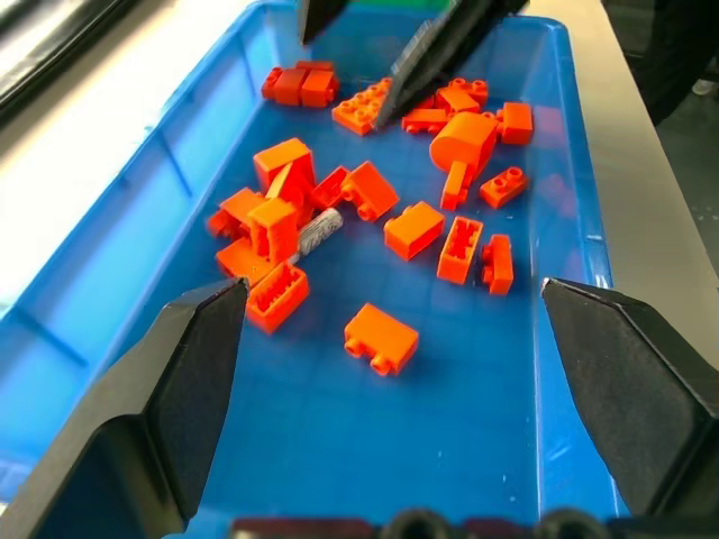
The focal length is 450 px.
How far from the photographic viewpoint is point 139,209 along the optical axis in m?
0.223

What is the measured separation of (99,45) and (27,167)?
17.4 centimetres

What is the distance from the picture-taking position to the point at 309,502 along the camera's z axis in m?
0.174

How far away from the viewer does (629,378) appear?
0.228 feet

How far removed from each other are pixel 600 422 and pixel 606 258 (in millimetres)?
118

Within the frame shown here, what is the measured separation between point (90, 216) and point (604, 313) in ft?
0.662

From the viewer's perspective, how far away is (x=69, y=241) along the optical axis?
18.5 centimetres

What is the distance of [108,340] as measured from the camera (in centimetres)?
20.8

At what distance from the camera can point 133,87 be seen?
355mm

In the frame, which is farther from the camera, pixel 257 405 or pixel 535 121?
pixel 535 121

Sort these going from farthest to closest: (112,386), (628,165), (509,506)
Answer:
(628,165) > (509,506) > (112,386)

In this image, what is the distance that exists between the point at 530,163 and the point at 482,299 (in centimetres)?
11.1

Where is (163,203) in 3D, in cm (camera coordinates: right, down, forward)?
(-10.6, -3.6, 24.0)

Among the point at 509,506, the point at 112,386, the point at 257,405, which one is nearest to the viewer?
the point at 112,386

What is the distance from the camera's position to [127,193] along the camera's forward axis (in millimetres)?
214

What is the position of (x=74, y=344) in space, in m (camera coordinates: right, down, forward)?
(-0.125, 0.032, 0.193)

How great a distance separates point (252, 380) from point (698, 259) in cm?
25.1

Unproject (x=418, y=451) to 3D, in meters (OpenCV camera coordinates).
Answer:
(0.024, 0.076, 0.185)

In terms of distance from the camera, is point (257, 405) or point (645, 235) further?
point (645, 235)

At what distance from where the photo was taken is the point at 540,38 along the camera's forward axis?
0.311 m

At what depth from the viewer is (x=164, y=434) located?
0.061 meters

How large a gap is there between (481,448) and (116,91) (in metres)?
0.368

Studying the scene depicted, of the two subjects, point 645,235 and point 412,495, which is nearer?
point 412,495
